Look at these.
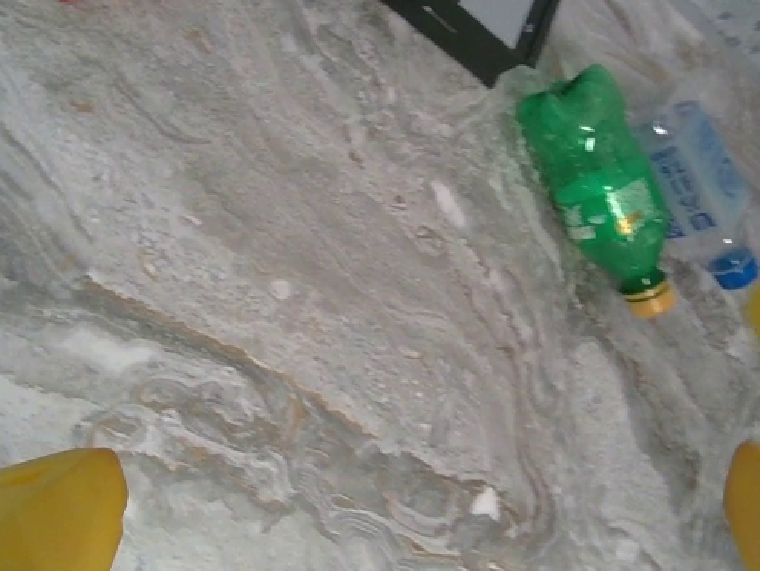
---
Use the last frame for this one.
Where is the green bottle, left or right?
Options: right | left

right

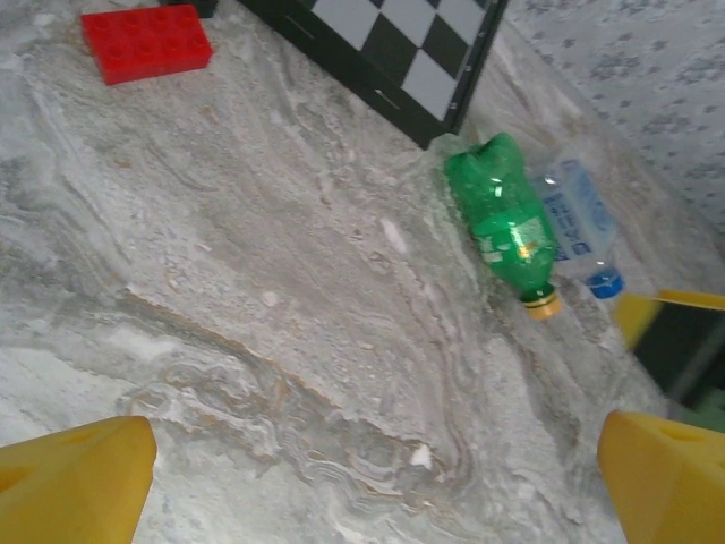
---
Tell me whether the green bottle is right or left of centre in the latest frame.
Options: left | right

right

